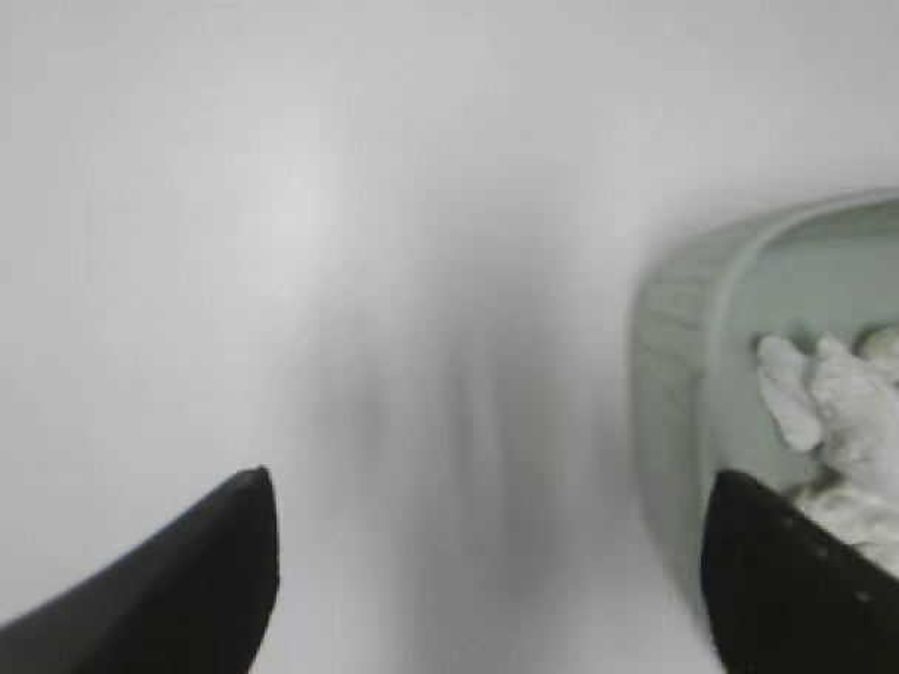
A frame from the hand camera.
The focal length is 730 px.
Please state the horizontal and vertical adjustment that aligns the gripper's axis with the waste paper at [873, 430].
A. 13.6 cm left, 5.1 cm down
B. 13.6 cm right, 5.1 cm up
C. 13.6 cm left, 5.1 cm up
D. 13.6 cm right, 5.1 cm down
D
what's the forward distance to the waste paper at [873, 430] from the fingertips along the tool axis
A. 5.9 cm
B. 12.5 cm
B
